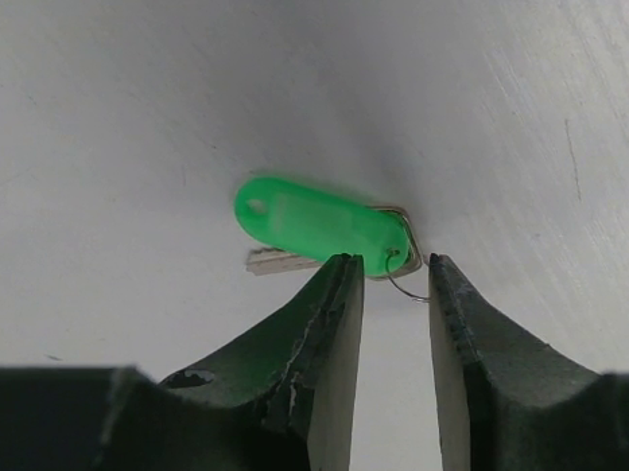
> Work out how long the green key is. (Unit: mm) A rough figure will do. Just the number.
50
